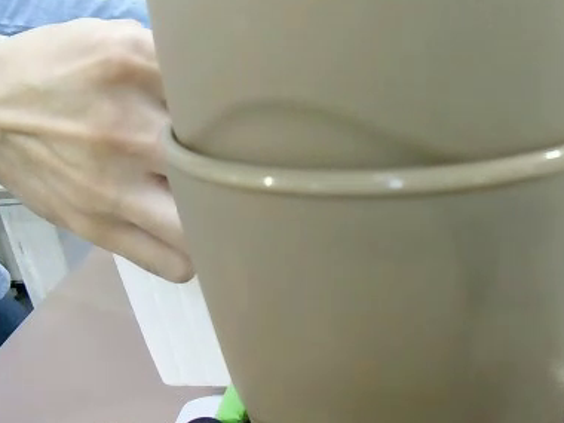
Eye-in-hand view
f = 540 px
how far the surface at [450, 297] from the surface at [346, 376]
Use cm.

2.0

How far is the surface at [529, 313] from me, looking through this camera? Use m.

0.066

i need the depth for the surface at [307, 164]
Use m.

0.062

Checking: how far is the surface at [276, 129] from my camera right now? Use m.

0.061

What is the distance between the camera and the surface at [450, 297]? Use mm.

63

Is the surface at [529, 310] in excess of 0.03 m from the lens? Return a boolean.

True

